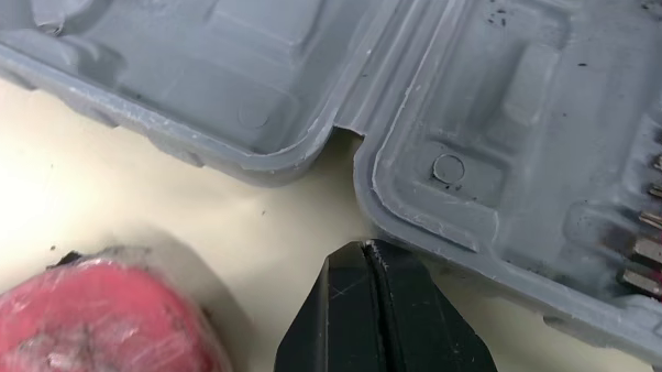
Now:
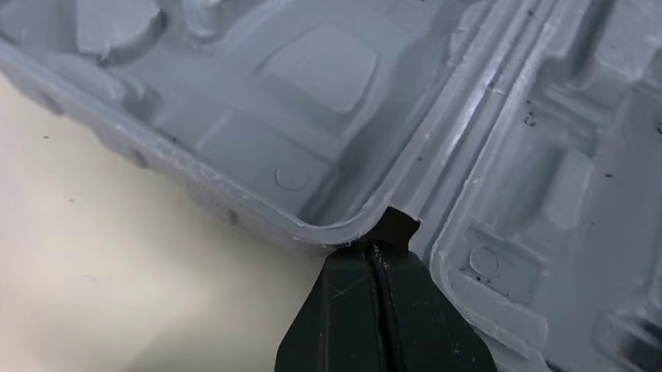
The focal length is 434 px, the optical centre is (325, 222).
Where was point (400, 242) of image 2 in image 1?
moved
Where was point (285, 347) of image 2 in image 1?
on the gripper
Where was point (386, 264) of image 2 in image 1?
on the gripper
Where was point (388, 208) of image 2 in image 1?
moved
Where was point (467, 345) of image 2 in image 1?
on the gripper
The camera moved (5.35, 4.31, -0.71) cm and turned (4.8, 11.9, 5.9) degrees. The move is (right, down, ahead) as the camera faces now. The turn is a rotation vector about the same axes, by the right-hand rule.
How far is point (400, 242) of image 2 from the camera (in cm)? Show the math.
Same point in image 1: it moved, so can't triangulate
Depth ≈ 9.2 cm
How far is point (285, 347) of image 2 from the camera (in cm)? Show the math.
Same point in image 1: it moves with the camera, so can't triangulate
Depth ≈ 6.5 cm
